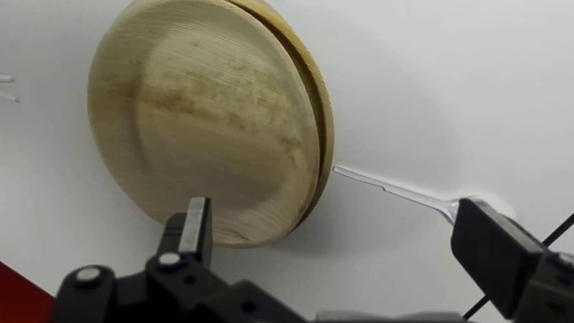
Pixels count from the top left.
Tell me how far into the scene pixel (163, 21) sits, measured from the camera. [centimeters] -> Close to 38.8 centimeters.
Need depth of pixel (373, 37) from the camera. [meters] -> Its depth is about 0.386 meters.
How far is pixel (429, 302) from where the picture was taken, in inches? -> 19.2 inches.
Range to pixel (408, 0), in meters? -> Somewhere near 0.368 meters.
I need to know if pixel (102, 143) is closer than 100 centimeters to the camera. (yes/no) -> yes
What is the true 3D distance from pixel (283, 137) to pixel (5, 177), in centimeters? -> Somewhere around 44.1 centimeters.
